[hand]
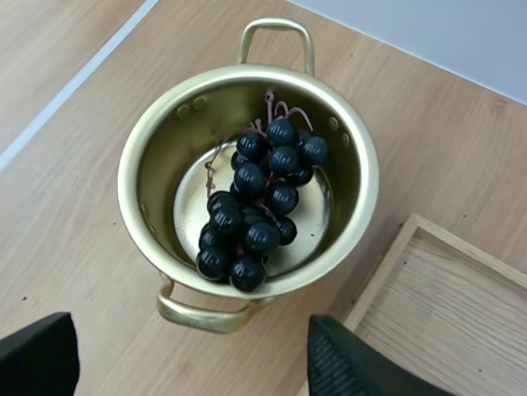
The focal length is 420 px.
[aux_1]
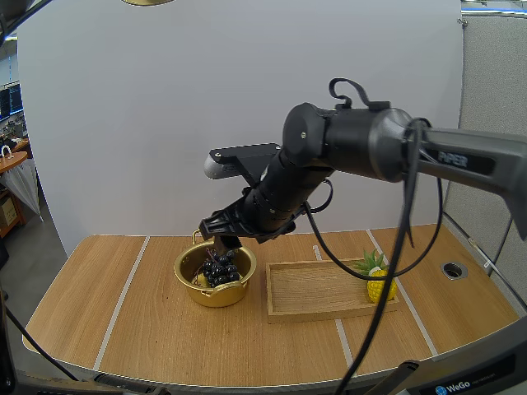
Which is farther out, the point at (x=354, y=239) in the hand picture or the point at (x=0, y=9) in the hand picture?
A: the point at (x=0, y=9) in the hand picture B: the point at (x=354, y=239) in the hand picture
A
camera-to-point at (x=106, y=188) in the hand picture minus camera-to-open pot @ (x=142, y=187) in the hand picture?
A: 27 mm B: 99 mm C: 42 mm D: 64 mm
D
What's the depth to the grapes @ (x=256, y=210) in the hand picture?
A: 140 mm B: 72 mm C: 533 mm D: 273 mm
D
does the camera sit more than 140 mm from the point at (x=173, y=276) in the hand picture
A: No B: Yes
B
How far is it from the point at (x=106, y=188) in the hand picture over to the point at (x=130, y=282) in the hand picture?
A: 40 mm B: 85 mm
B
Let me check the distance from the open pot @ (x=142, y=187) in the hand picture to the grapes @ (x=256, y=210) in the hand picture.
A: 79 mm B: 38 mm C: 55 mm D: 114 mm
A
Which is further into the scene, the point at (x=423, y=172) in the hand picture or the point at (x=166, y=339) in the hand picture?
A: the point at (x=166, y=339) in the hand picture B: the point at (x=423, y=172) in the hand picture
B
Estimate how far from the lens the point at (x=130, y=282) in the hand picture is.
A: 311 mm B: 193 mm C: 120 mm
A
